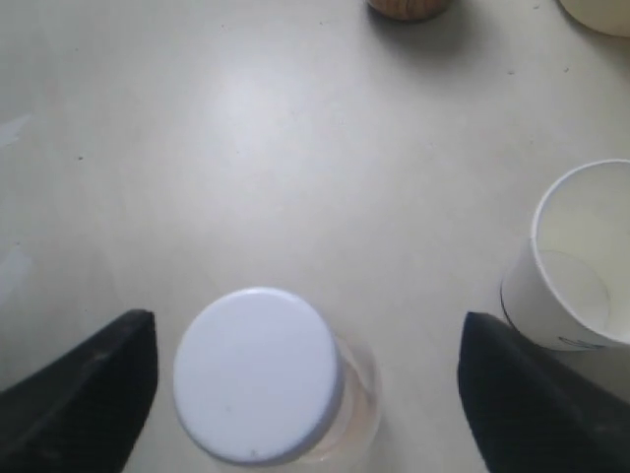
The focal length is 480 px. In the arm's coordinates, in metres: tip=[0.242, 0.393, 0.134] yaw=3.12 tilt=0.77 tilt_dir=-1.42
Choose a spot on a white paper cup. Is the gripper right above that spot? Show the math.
White paper cup: at (579, 259)
Spot straight below the gripper: (311, 344)
Gap right in the picture ≈ 0.124 m
Gap up in the picture ≈ 0.065 m
Picture right, in the arm's axes = (cos(yaw), sin(yaw)) = (cos(3.12), sin(3.12)) = (-1.000, 0.022)
Picture up, in the arm's axes = (-sin(yaw), cos(yaw)) = (-0.022, -1.000)
Move = gap right × picture right + gap up × picture up = 0.124 × (-1.000, 0.022) + 0.065 × (-0.022, -1.000) = (-0.125, -0.062) m
Target = tip + move = (0.242, 0.393) + (-0.125, -0.062) = (0.117, 0.331) m
Distance to move = √((-0.125)² + (-0.062)²) = 0.140 m
Lined up (within 0.02 m)? 0.140 ≥ 0.02, so no
